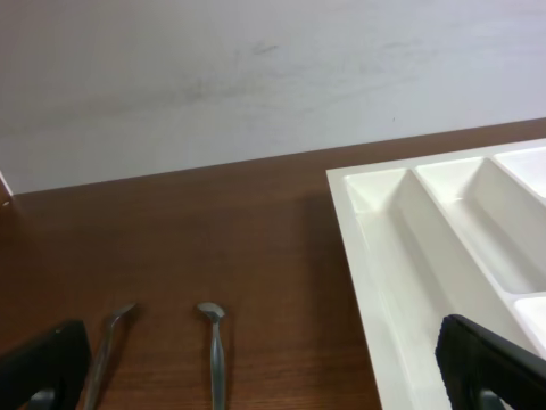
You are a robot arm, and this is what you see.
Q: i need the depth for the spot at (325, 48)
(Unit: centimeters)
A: 53.7 cm
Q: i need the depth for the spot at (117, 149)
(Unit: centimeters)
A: 61.9 cm
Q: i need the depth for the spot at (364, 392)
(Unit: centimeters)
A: 24.7 cm
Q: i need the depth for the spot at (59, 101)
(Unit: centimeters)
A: 58.5 cm
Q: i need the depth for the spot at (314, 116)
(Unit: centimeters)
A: 58.3 cm
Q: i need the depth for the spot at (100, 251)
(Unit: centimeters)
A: 45.2 cm
